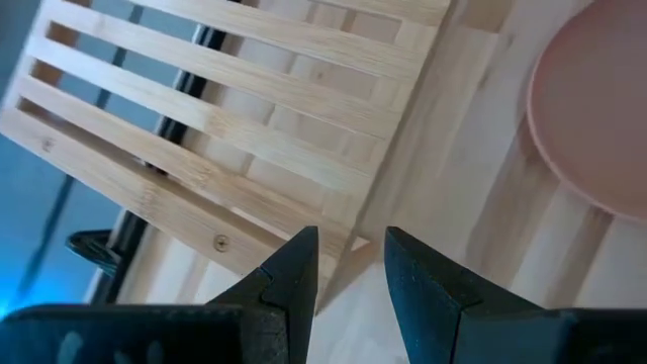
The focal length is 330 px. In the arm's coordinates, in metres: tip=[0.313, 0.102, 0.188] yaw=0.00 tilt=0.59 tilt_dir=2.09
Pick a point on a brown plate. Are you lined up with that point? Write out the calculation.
Brown plate: at (587, 97)
Going straight down, the gripper lands at: (407, 238)
Error right in the picture ~ 0.149 m
Error up in the picture ~ 0.112 m
Picture right, in the arm's axes = (cos(yaw), sin(yaw)) = (cos(0.00), sin(0.00)) = (1.000, 0.000)
Picture up, in the arm's axes = (-sin(yaw), cos(yaw)) = (0.000, 1.000)
Move = error right * picture right + error up * picture up = 0.149 * (1.000, 0.000) + 0.112 * (0.000, 1.000) = (0.149, 0.112) m
Target = tip + move = (0.313, 0.102) + (0.149, 0.112) = (0.462, 0.214) m
Length of the move = sqrt(0.149**2 + 0.112**2) = 0.186 m
Lined up (within 0.02 m)? 0.186 >= 0.02, so no
